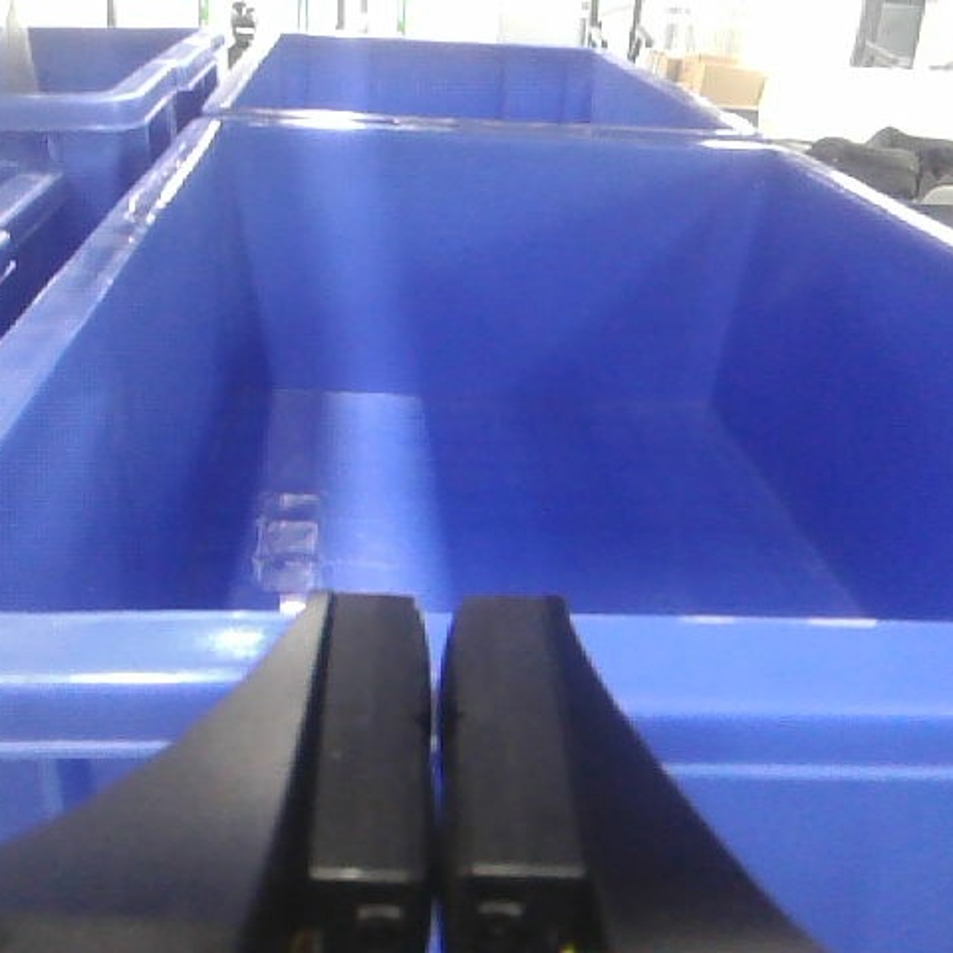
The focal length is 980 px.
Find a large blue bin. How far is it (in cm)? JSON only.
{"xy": [354, 74], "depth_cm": 99.3}
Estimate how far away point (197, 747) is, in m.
0.083
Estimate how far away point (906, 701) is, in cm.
15.5
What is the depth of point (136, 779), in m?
0.079
